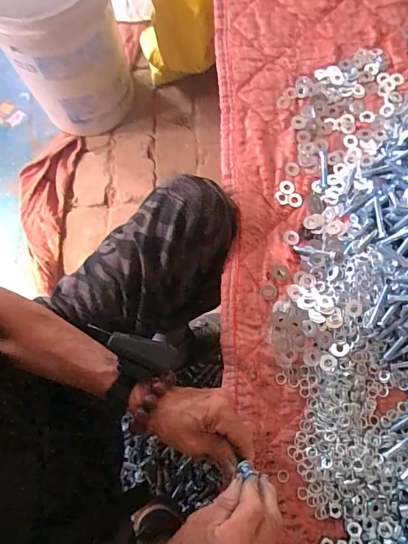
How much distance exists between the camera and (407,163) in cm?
54.4

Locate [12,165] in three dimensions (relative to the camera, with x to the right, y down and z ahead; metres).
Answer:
(-0.472, -0.255, 1.071)

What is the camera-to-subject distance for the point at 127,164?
1.090 meters

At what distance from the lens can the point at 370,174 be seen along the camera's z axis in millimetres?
561

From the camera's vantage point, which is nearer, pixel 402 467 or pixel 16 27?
pixel 402 467

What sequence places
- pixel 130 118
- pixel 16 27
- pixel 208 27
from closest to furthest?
pixel 16 27, pixel 208 27, pixel 130 118

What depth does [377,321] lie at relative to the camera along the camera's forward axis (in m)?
0.486

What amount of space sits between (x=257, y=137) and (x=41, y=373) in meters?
0.423

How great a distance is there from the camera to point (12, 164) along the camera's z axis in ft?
3.513

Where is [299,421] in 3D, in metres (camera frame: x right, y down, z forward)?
(0.119, 0.187, 0.473)

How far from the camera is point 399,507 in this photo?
1.370ft

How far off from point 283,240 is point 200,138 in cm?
64.2

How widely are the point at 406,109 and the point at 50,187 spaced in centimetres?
81.9

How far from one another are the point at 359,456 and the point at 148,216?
0.382 meters

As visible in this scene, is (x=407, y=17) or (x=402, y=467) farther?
(x=407, y=17)

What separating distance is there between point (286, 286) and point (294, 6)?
17.17 inches

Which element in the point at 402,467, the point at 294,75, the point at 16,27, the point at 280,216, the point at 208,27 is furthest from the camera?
the point at 208,27

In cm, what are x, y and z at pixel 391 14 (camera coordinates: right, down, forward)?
(28.9, -38.9, 65.1)

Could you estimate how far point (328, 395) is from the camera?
47.6cm

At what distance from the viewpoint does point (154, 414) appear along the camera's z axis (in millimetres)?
404

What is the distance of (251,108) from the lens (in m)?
0.614

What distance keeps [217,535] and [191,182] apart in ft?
1.271

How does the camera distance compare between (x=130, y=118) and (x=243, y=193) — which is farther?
(x=130, y=118)
